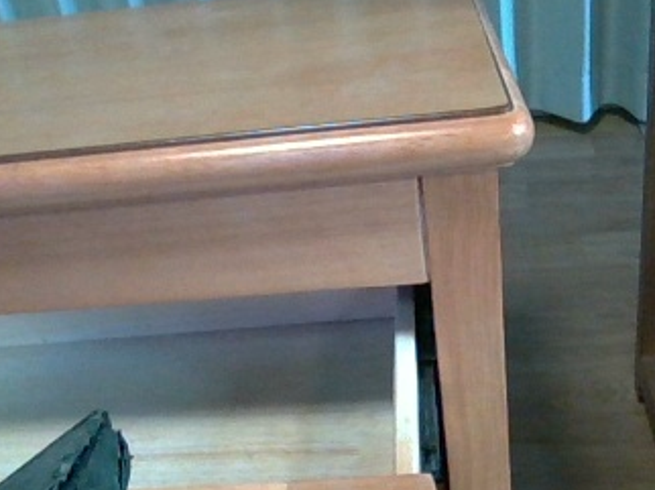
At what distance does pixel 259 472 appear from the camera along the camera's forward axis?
1.508ft

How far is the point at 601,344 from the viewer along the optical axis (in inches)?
38.13

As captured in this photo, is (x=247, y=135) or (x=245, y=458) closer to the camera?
(x=247, y=135)

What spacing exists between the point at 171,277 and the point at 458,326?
0.153m

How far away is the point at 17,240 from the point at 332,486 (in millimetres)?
221

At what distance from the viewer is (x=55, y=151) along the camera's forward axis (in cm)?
40.2

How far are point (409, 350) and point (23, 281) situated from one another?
209 mm

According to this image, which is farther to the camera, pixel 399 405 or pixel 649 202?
pixel 649 202

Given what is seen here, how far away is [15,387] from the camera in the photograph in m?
0.567

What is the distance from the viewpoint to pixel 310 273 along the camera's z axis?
16.56 inches

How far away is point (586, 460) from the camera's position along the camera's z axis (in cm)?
80.8

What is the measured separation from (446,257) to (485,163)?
0.057m

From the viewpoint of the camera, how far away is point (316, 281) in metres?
0.423

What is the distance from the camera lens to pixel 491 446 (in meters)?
0.467

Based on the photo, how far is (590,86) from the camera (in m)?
1.528

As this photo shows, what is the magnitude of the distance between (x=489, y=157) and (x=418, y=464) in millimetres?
147

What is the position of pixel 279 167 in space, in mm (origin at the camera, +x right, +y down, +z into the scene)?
(-22, -36, 383)

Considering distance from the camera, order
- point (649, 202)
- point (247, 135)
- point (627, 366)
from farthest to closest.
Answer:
point (627, 366) > point (649, 202) > point (247, 135)

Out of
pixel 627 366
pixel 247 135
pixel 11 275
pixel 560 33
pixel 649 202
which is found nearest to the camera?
pixel 247 135

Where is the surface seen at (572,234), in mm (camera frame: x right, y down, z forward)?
(373, -15, 1212)

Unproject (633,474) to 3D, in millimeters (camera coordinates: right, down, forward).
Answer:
(303, 227, 781)

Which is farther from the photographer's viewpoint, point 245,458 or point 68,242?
point 245,458

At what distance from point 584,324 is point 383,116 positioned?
715 mm
